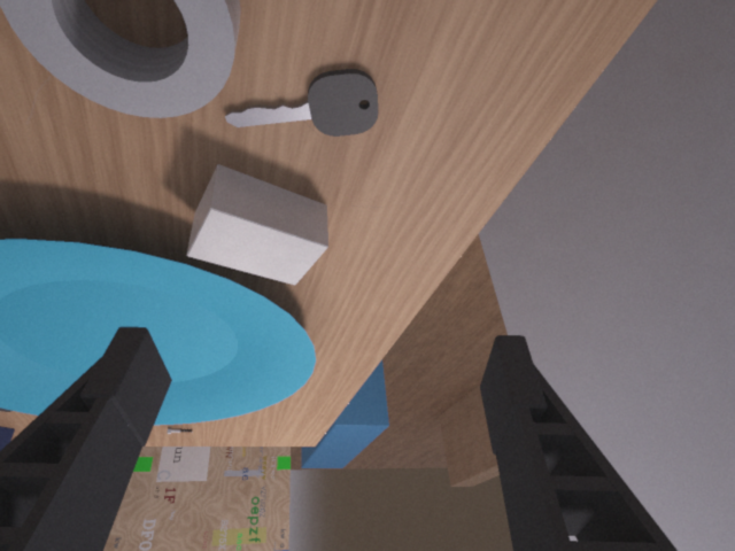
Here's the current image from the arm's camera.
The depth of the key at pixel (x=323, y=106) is 159 millimeters.
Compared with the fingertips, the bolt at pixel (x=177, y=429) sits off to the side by 179 millimeters left.
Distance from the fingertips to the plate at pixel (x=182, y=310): 188 millimeters.
